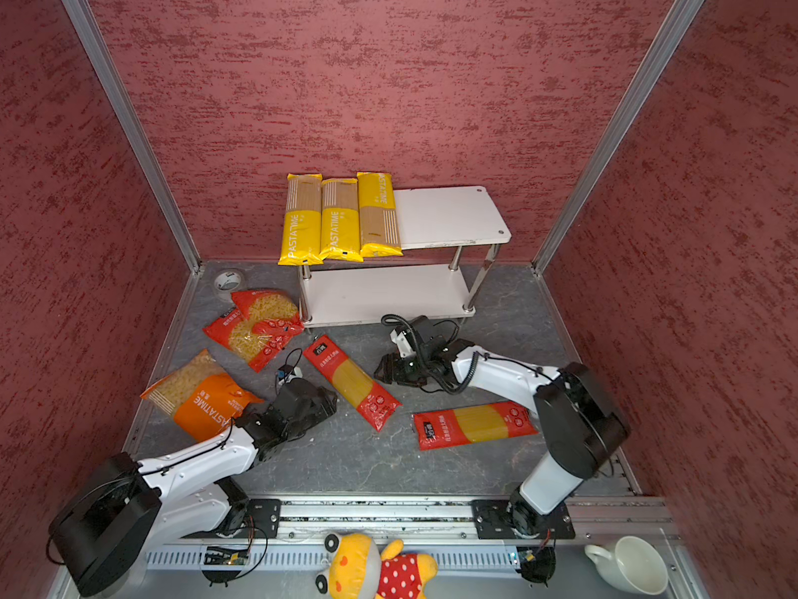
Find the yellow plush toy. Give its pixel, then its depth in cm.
(356, 566), 64.2 cm
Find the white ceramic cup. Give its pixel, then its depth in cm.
(634, 565), 69.0 cm
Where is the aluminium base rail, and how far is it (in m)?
(277, 557), 0.715 m
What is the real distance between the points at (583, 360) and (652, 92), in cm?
68.8
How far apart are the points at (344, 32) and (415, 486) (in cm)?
98.0
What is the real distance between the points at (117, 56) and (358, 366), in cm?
90.6
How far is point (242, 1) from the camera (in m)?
0.707
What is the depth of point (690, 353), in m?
0.712
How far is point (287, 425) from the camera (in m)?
0.654
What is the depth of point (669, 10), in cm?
72.8
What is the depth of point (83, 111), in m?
0.753
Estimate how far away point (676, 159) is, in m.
0.751
